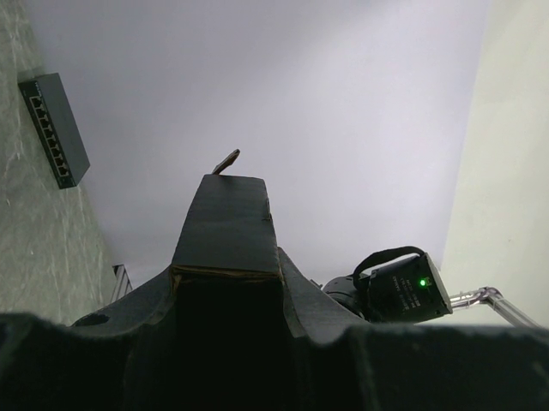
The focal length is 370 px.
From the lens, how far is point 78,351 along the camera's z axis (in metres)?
0.031

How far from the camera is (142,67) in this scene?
0.664 meters

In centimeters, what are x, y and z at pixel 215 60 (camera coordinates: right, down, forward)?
(-11.1, -27.3, 69.2)

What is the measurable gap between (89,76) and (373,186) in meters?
0.660

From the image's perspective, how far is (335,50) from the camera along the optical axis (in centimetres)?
74.7

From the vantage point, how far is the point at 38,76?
51.7 centimetres

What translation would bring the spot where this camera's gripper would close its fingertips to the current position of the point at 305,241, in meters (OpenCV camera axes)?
(0.091, 0.072, 0.777)

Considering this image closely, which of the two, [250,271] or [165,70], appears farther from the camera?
[165,70]

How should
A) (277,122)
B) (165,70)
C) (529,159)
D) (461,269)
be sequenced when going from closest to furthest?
(165,70)
(277,122)
(529,159)
(461,269)

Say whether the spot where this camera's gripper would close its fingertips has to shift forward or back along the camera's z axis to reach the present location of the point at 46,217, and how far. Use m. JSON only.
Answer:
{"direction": "forward", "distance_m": 0.336}

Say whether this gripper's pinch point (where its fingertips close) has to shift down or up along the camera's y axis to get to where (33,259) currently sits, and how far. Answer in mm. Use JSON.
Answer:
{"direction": "down", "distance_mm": 46}

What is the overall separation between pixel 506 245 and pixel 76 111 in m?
1.232

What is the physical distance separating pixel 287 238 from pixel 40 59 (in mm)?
614

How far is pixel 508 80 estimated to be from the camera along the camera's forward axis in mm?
929

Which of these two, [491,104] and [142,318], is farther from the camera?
[491,104]

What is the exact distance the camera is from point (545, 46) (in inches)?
35.95

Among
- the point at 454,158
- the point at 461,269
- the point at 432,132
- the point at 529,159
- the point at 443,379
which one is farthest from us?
the point at 461,269

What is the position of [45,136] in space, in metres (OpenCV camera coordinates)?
(-0.330, -0.099, 0.512)

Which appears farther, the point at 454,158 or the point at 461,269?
the point at 461,269

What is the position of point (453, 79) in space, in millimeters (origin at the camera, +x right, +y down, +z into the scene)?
(403, -286, 857)

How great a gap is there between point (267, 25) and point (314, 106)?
0.185 m

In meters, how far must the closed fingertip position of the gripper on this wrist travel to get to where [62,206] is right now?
0.501

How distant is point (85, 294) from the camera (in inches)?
22.31

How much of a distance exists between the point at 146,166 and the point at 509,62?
0.878 m

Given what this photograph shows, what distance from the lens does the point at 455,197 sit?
1.039 metres

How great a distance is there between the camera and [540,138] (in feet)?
3.380

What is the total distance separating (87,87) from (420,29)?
2.203ft
